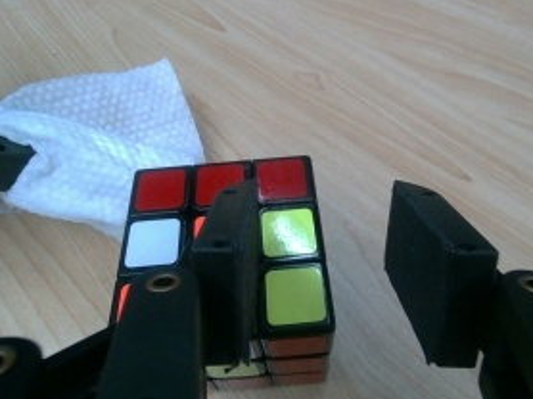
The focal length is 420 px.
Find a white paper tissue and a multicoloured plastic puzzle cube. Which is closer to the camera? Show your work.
White paper tissue: at (104, 123), depth ≈ 17.2 cm
Multicoloured plastic puzzle cube: at (175, 192), depth ≈ 11.3 cm
Compare the depths: 11.3 < 17.2
Answer: multicoloured plastic puzzle cube
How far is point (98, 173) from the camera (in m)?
0.15
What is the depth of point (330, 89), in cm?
23.1
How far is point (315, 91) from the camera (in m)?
0.23
